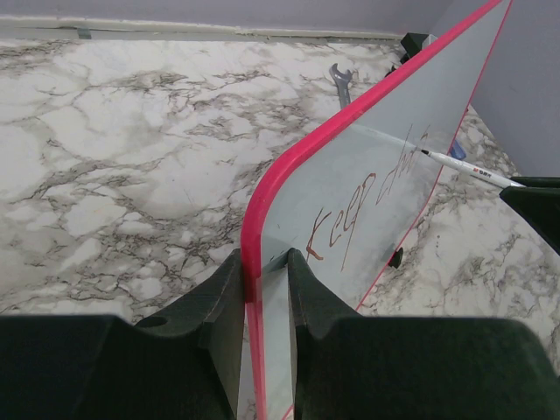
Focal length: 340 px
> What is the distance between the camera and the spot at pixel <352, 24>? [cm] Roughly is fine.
Somewhere near 73 cm.
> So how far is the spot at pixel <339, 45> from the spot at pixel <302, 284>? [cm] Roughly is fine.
Close to 70 cm.
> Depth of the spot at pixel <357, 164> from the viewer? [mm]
Estimated at 170 mm.
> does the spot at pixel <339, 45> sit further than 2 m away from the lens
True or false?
False
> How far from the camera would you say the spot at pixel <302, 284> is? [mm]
That's 101 mm.
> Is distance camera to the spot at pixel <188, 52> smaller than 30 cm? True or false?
False
